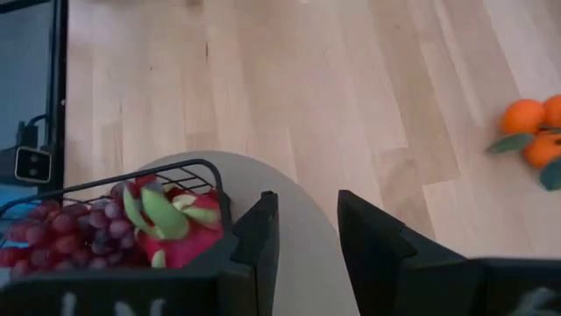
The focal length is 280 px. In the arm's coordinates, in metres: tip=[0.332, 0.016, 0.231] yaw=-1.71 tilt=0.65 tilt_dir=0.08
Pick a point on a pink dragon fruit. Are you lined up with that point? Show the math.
Pink dragon fruit: at (171, 223)
Spot straight below the gripper: (321, 226)
Error right in the image ~ -0.107 m
Error up in the image ~ -0.002 m
Image right, in the arm's axes = (cos(yaw), sin(yaw)) = (cos(-1.71), sin(-1.71)) = (-0.139, -0.990)
Image up, in the arm's axes = (-sin(yaw), cos(yaw)) = (0.990, -0.139)
Move = error right * image right + error up * image up = -0.107 * (-0.139, -0.990) + (-0.002) * (0.990, -0.139) = (0.013, 0.106) m
New position = tip + move = (0.332, 0.016) + (0.013, 0.106) = (0.345, 0.122) m
Distance to move = sqrt(0.013**2 + 0.106**2) = 0.107 m
Lined up (within 0.02 m)? 0.107 >= 0.02, so no
